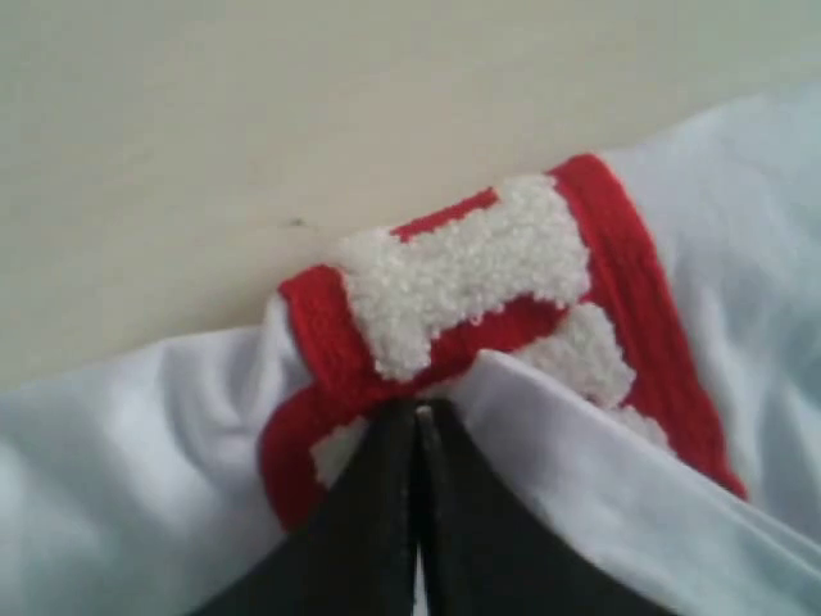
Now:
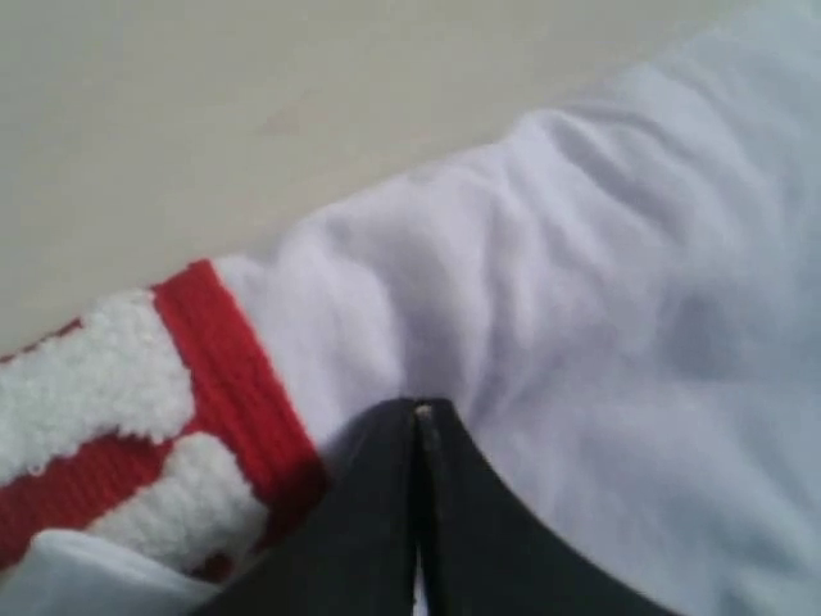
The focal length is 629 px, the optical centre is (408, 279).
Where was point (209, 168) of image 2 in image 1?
[546, 91]
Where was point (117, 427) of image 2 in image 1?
[532, 293]
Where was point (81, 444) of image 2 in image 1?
[505, 304]
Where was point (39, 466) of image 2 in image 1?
[476, 318]
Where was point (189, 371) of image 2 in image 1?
[588, 251]
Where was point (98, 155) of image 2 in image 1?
[454, 73]
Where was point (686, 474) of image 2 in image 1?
out of view
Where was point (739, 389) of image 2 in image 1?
out of view
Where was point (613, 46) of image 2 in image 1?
out of view
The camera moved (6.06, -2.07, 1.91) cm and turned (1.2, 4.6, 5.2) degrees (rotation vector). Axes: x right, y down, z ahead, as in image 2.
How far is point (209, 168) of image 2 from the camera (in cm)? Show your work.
In image 1: (546, 91)
Lens distortion: small
Without the rotation = (546, 91) rotated by (-1.2, -4.6, -5.2) degrees = (477, 98)
Parallax in x = 477 - 209 = 268 px
Pixels from centre = 477 - 408 = 69 px
Depth = (focal length · move right - pixels from centre · move ahead) / parallax = (629 · 6.06 - 69 · 1.91) / 268 = (3811.74 - 131.79) / 268 = 3679.95 / 268 = 13.7 cm
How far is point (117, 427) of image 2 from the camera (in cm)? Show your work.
In image 1: (532, 293)
Lens distortion: small
Without the rotation = (532, 293) rotated by (-1.2, -4.6, -5.2) degrees = (482, 297)
Parallax in x = 482 - 117 = 365 px
Pixels from centre = 482 - 408 = 74 px
Depth = (focal length · move right - pixels from centre · move ahead) / parallax = (629 · 6.06 - 74 · 1.91) / 365 = (3811.74 - 141.34) / 365 = 3670.4 / 365 = 10.1 cm
